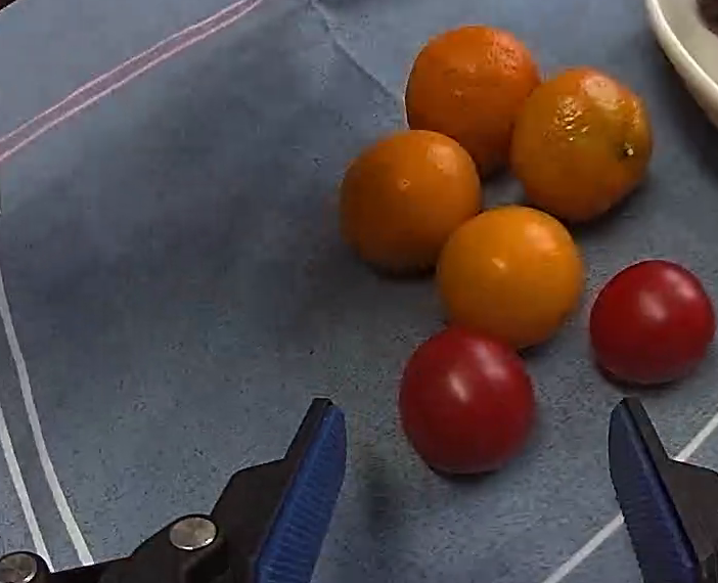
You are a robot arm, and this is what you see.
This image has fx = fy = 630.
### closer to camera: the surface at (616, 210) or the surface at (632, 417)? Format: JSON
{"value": "surface at (632, 417)"}

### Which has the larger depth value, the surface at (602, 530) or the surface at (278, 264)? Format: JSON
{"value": "surface at (278, 264)"}

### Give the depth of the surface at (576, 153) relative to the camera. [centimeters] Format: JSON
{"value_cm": 16}

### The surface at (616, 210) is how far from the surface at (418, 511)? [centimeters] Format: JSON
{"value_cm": 11}

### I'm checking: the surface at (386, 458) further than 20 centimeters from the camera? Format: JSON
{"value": false}

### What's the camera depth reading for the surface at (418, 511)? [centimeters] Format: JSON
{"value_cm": 14}

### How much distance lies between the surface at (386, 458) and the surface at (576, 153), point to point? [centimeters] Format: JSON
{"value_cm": 9}

